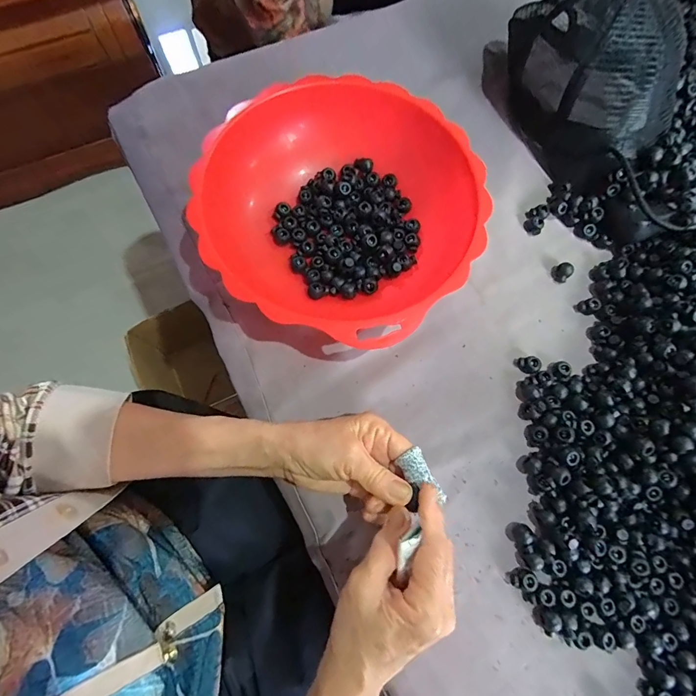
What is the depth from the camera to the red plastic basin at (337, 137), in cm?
35.8
